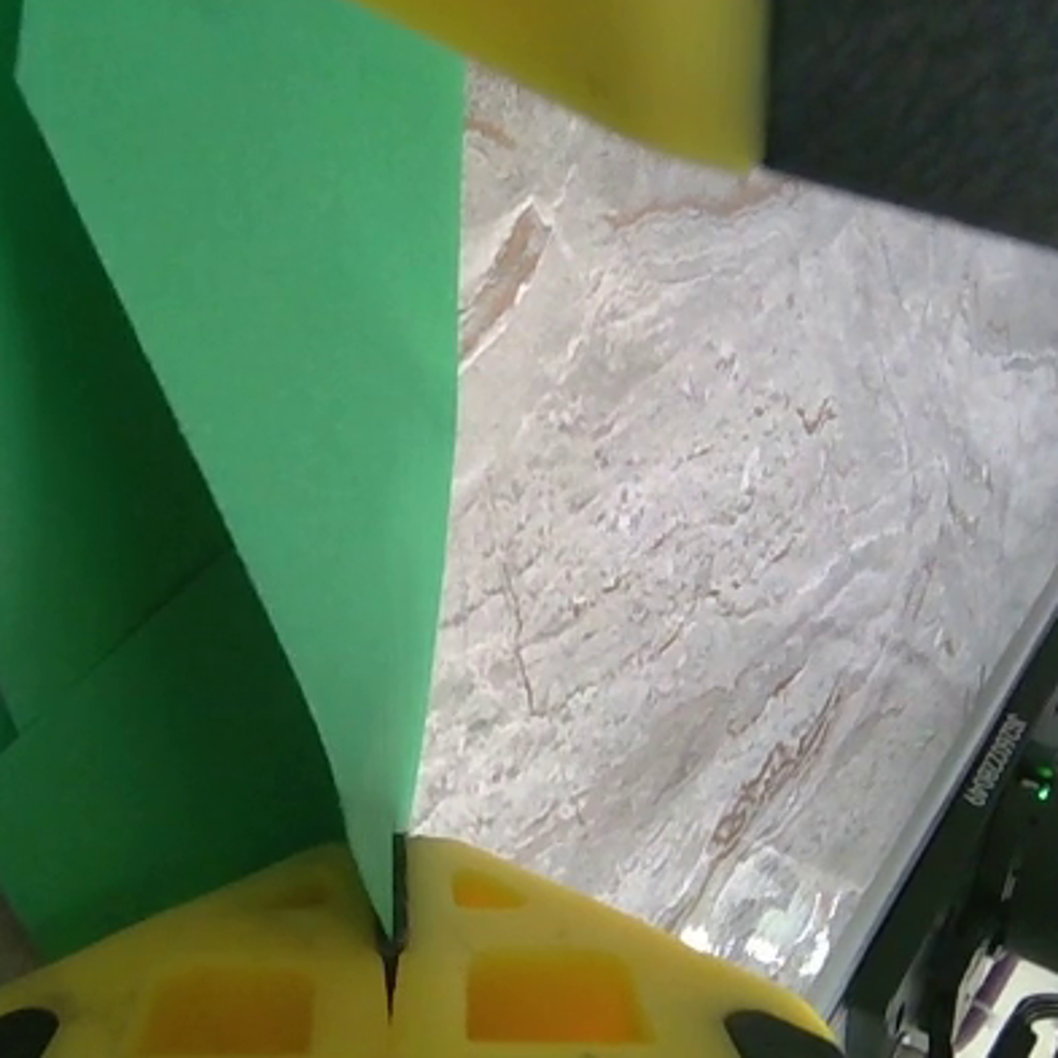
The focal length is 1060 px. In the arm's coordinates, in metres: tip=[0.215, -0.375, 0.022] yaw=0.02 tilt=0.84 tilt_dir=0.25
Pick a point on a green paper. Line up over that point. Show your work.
Green paper: at (257, 141)
Going straight down, the gripper lands at: (311, 857)
Gap right in the image ≈ -0.010 m
Gap up in the image ≈ 0.063 m
Image right, in the arm's axes = (cos(yaw), sin(yaw)) = (cos(0.02), sin(0.02)) = (1.000, 0.020)
Image up, in the arm's axes = (-sin(yaw), cos(yaw)) = (-0.020, 1.000)
Move = gap right × image right + gap up × image up = -0.010 × (1.000, 0.020) + 0.063 × (-0.020, 1.000) = (-0.011, 0.063) m
New position = tip + move = (0.215, -0.375) + (-0.011, 0.063) = (0.204, -0.312) m
Distance to move = √((-0.011)² + 0.063²) = 0.064 m
Lined up before the move (within 0.02 m)? 0.064 ≥ 0.02, so no
